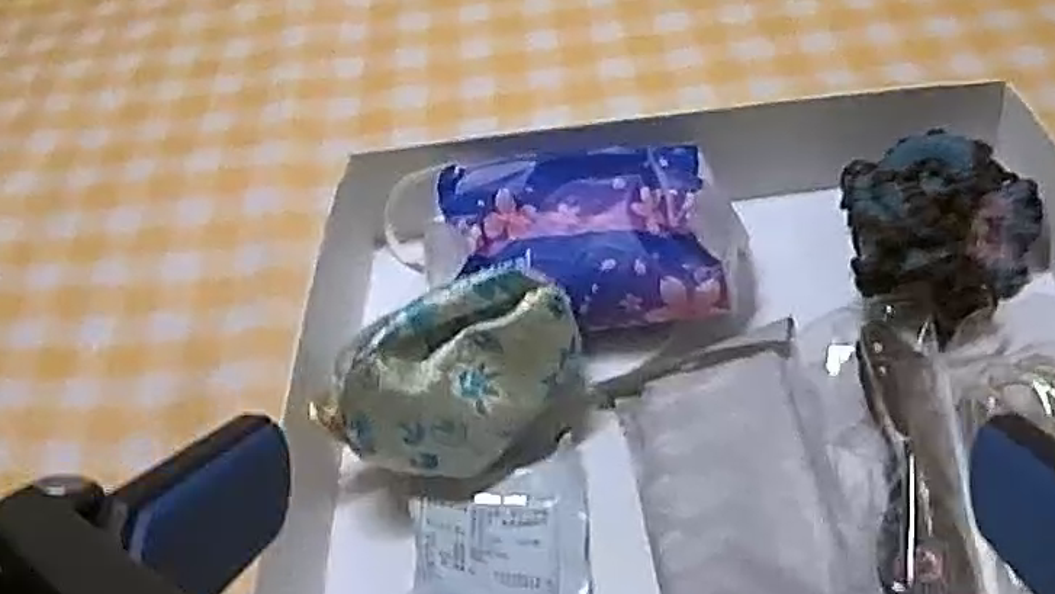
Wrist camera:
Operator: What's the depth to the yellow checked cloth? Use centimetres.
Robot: 54.6 centimetres
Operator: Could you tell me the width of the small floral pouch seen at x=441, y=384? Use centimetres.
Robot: 6.6 centimetres
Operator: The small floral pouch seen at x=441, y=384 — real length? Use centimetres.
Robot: 9.5 centimetres
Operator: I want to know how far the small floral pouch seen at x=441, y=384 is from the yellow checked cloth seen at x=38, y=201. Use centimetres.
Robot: 33.1 centimetres
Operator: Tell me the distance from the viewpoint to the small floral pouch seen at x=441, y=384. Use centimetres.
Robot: 36.6 centimetres
